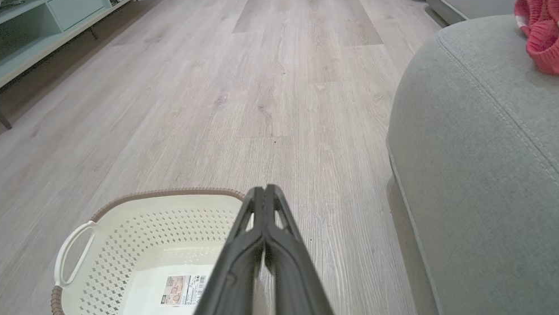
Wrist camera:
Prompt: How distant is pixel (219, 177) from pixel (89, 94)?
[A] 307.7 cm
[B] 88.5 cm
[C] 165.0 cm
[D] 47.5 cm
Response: [B]

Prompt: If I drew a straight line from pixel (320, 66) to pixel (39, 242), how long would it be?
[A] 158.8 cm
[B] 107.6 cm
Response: [B]

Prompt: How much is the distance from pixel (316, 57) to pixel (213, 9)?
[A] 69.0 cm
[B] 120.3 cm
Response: [B]

